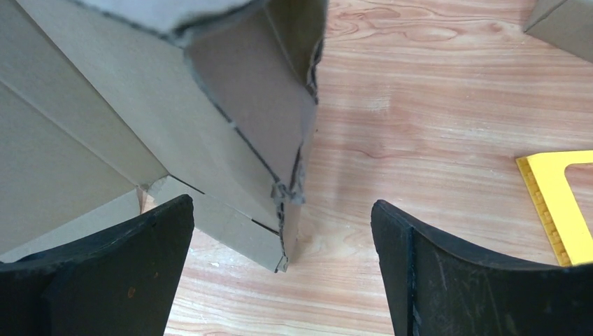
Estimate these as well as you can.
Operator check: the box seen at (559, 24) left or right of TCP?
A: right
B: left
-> A
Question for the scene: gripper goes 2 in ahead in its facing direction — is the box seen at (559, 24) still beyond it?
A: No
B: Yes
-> B
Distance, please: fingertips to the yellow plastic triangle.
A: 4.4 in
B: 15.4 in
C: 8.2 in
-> C
